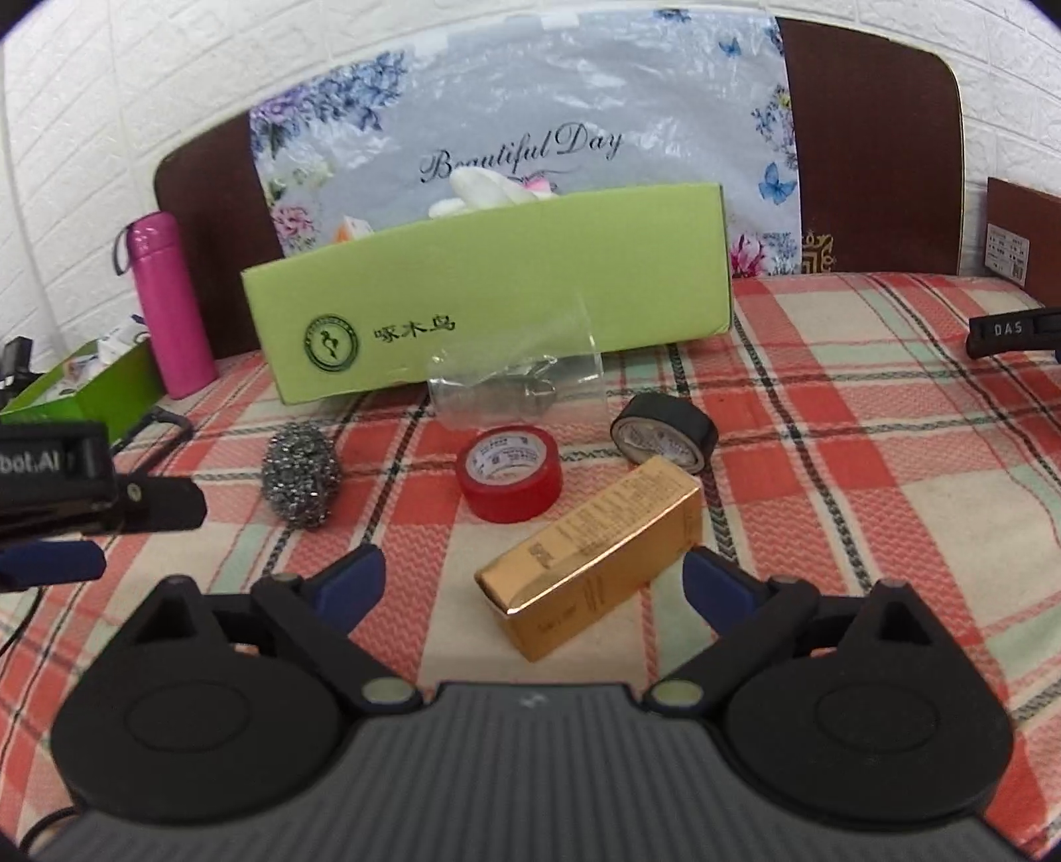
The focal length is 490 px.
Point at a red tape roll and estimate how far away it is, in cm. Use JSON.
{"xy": [511, 475], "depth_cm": 21.0}
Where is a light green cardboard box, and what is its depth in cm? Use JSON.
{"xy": [491, 319], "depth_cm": 26.2}
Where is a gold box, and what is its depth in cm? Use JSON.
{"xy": [591, 557], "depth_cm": 15.0}
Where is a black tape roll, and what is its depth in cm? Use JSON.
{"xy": [664, 435], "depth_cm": 20.8}
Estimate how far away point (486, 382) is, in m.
0.269
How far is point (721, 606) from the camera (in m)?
0.104
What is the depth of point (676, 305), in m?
0.260
